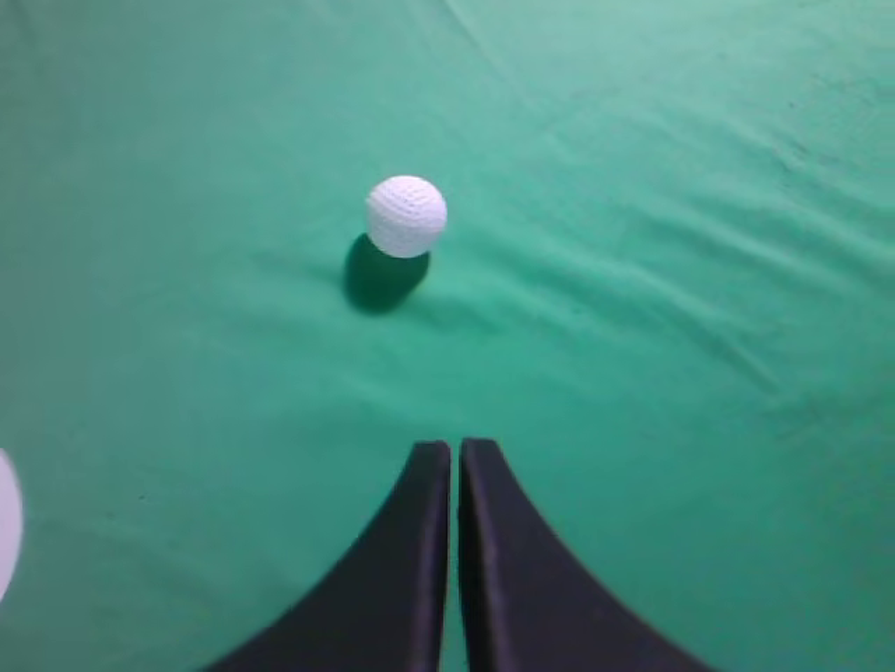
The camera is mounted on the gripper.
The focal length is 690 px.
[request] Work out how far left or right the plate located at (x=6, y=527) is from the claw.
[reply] 17.6 cm left
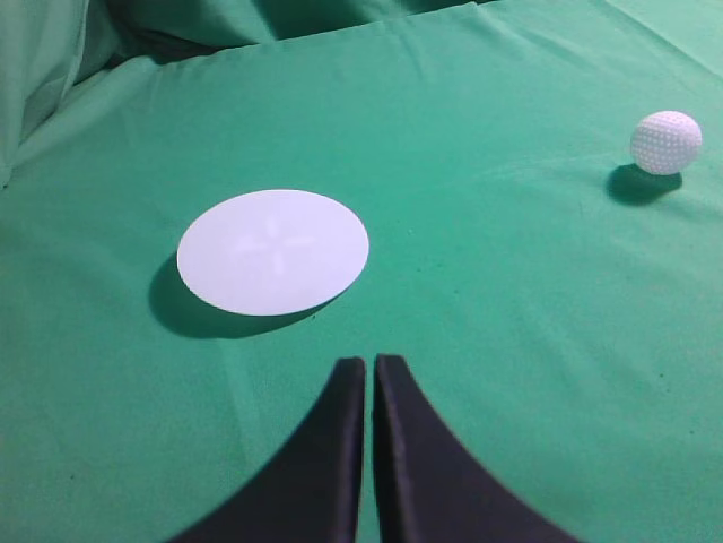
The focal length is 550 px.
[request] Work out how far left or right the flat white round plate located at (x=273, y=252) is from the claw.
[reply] 5.8 cm left
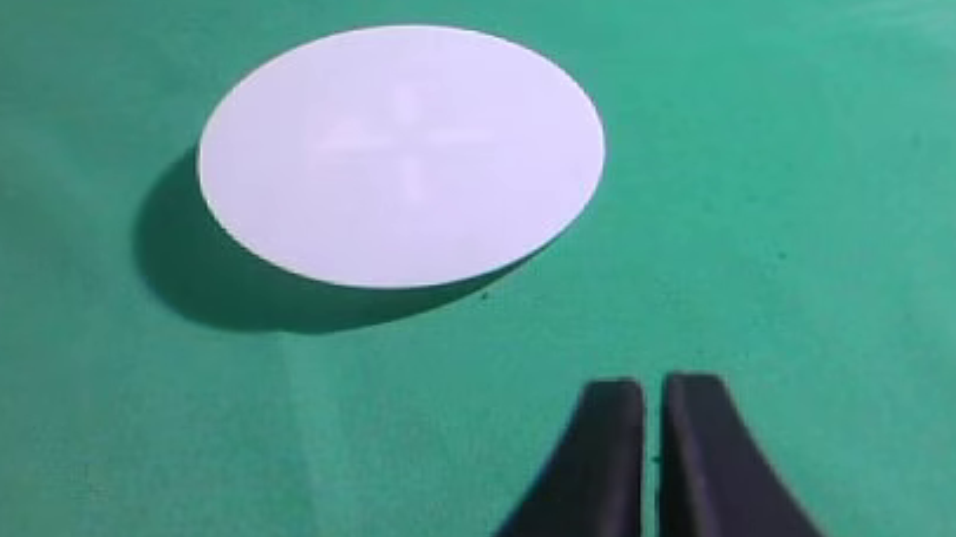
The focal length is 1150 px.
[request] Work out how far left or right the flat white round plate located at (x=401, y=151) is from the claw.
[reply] 7.4 cm left
